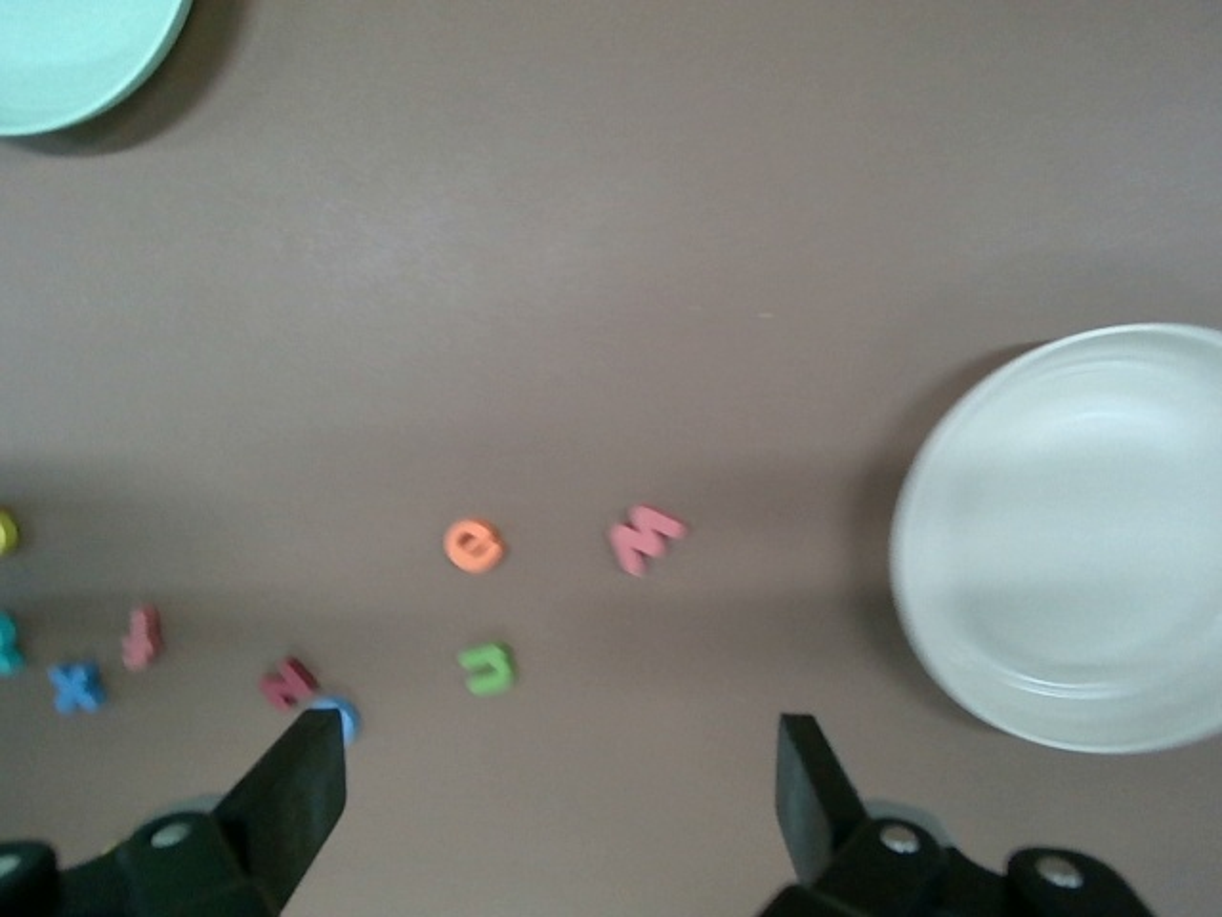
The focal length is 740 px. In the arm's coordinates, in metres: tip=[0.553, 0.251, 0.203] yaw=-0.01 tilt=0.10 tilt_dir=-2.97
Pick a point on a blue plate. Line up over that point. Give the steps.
Blue plate: at (73, 56)
Spot straight below the gripper: (628, 526)
Error right in the image ≈ -0.261 m
Error up in the image ≈ 0.228 m
Image right, in the arm's axes = (cos(yaw), sin(yaw)) = (cos(-0.01), sin(-0.01)) = (1.000, -0.010)
Image up, in the arm's axes = (-sin(yaw), cos(yaw)) = (0.010, 1.000)
Move = error right × image right + error up × image up = -0.261 × (1.000, -0.010) + 0.228 × (0.010, 1.000) = (-0.259, 0.231) m
Goal = tip + move = (0.553, 0.251) + (-0.259, 0.231) = (0.294, 0.482) m
Distance to move = √((-0.259)² + 0.231²) = 0.347 m
Lined up before the move (within 0.02 m)? 0.347 ≥ 0.02, so no
